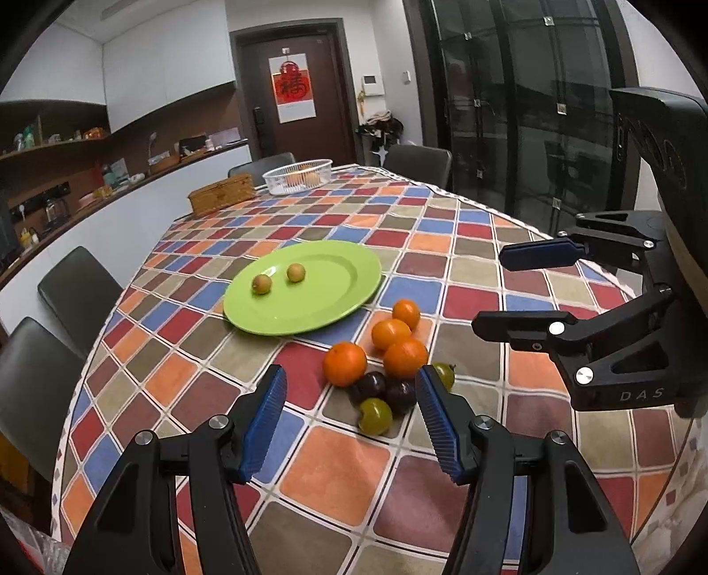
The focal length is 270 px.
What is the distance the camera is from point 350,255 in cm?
40.6

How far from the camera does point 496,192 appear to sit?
4.895 feet

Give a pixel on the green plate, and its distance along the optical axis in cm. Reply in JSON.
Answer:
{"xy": [305, 288], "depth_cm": 37.0}

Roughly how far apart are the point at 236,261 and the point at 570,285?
0.571m

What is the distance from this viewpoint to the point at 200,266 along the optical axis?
0.507 meters

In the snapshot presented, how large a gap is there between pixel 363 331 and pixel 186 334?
24.8cm

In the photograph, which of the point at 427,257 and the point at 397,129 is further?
the point at 397,129

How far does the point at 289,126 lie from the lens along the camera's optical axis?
6.636ft

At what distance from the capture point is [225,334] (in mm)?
320

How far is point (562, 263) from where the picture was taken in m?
0.134

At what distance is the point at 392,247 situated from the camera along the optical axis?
44.0 cm

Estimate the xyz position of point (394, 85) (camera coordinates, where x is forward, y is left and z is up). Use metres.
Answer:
(1.727, -0.362, 1.796)

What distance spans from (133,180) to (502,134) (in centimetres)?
255.3

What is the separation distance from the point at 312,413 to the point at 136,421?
0.704 ft

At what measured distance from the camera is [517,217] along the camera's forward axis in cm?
136.0

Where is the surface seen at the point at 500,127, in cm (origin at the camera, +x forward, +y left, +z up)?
(119.5, -88.3, 103.2)

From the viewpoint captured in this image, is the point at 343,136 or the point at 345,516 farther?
the point at 343,136

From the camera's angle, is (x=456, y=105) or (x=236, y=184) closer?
(x=236, y=184)
